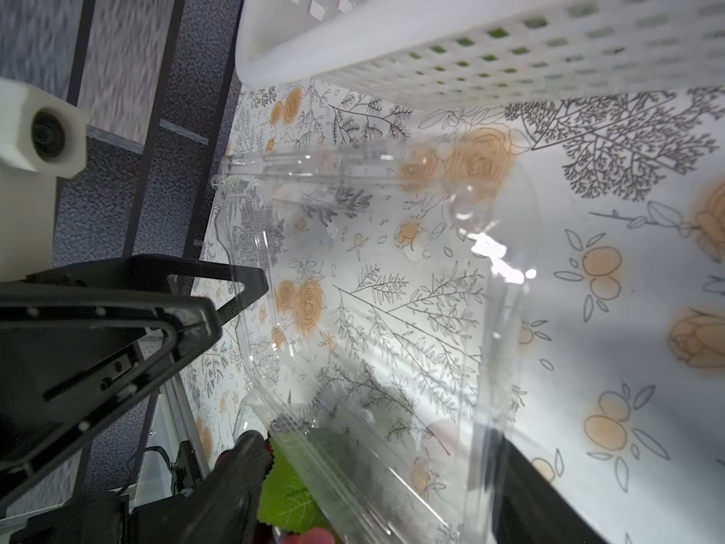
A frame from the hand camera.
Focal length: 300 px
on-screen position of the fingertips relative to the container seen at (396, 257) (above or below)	Below.
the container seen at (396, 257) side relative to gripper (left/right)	Right.
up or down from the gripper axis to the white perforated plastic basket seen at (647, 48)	Up.
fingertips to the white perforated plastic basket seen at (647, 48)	13.3 cm.
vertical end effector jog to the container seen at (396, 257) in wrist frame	Up by 0.7 cm.
